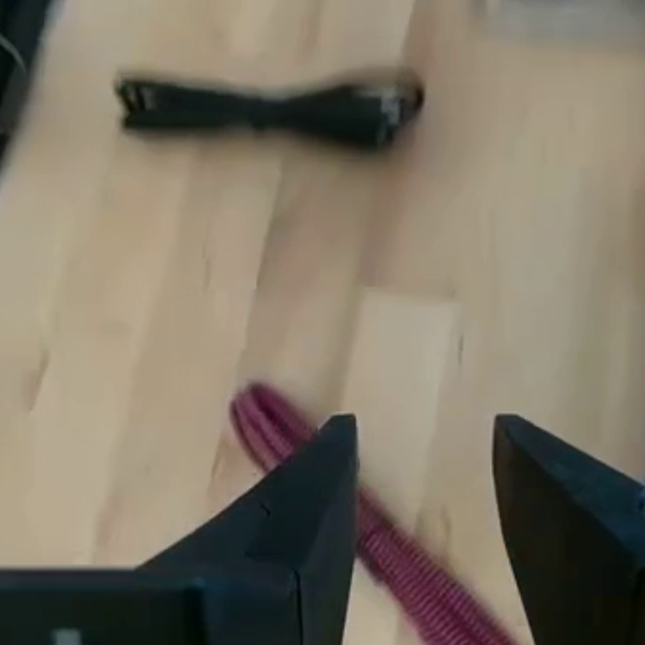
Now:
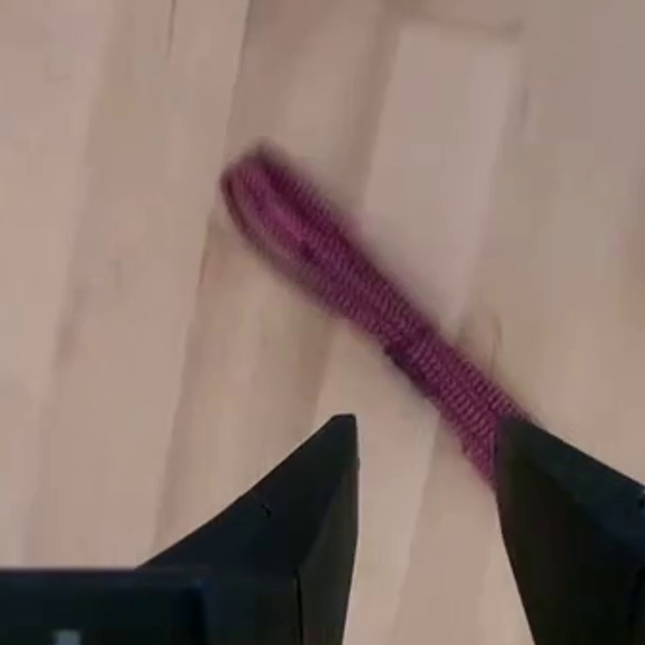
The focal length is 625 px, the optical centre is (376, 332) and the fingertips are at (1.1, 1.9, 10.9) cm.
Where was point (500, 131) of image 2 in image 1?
[443, 369]
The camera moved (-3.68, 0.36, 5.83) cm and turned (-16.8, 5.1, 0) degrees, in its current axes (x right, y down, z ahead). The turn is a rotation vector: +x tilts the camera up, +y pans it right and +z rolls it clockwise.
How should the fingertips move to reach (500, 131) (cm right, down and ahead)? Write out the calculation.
Same point in image 1: (443, 369)
Lens distortion: small
Without the rotation = (443, 369) rotated by (16.8, -5.1, 0) degrees = (388, 183)
Parallax in x = 388 - 500 = -112 px
Pixels from centre = 388 - 376 = 12 px
Depth = (focal length * move right - pixels from centre * move ahead) / parallax = (625 * (-3.68) - 12 * 5.83) / (-112) = (-2300 - 69.96) / (-112) = -2369.96 / (-112) = 21.2 cm
Right of the camera = (x - centre x) * depth / focal length = (500 - 376) * 21.2 / 625 = 4.2 cm
Down from the camera = (y - centre y) * depth / focal length = (131 - 332) * 21.2 / 625 = -6.8 cm
From the fingertips = (right, down, depth) - fingertips = (4.2, -6.8, 21.2) - (1.1, 1.9, 10.9) = (3.1, -8.7, 10.3) cm
Between the fingers? no
